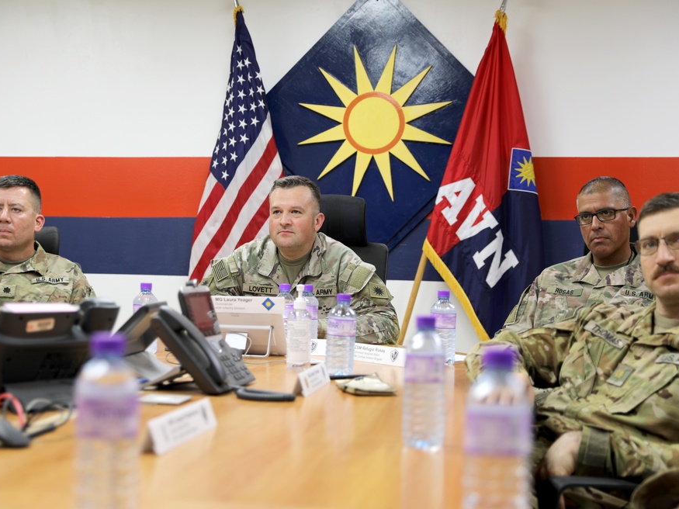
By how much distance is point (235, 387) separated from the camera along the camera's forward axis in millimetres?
1776

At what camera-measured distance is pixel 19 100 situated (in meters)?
4.63

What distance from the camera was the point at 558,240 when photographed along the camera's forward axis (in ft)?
13.5

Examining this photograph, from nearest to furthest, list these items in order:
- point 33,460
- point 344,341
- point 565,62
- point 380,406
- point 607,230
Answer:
point 33,460
point 380,406
point 344,341
point 607,230
point 565,62

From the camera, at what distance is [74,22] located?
180 inches

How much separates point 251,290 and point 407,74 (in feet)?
5.94

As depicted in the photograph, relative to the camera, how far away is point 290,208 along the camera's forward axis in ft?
10.4

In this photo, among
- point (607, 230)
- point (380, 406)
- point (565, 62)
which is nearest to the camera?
point (380, 406)

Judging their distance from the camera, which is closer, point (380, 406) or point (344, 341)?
point (380, 406)

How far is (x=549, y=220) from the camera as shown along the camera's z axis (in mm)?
4135

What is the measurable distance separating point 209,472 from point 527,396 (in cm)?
82

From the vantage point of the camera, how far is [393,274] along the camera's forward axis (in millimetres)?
4288

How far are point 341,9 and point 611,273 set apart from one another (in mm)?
2308

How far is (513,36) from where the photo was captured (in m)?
4.12

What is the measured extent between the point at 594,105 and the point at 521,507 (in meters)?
3.62

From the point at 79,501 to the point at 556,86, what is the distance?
12.5 ft

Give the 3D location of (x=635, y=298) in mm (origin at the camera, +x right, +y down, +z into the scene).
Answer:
(1210, 179, 2897)

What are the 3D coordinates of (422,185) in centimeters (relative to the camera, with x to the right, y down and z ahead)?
(50, -41, 422)

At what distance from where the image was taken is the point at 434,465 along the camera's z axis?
123cm

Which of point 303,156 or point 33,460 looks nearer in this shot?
point 33,460

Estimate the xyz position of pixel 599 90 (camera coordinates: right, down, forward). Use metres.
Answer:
(1.49, -0.94, 4.07)

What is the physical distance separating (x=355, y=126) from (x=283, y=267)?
1.38 metres
